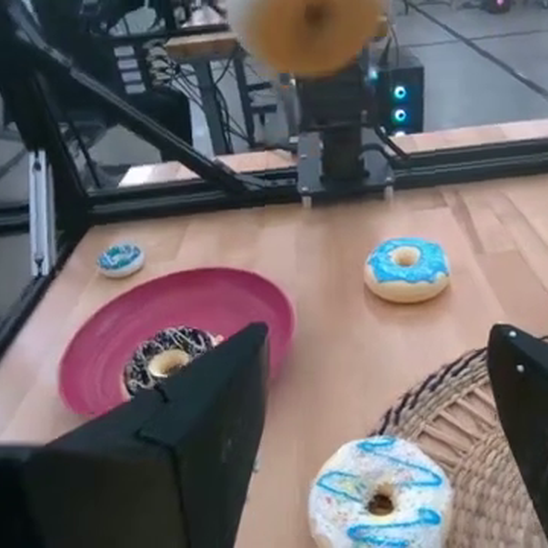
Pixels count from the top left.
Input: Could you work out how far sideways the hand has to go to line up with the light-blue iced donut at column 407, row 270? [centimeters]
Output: 5.6 centimetres right or so.
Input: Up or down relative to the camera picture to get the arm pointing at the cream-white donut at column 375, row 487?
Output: Looks like down.
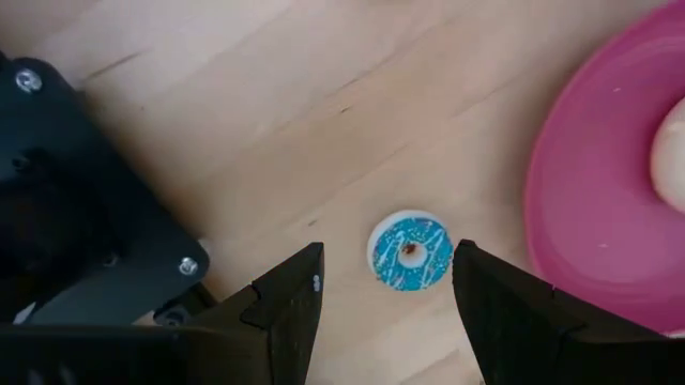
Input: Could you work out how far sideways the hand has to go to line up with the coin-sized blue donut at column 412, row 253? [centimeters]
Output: 2.7 centimetres right or so.
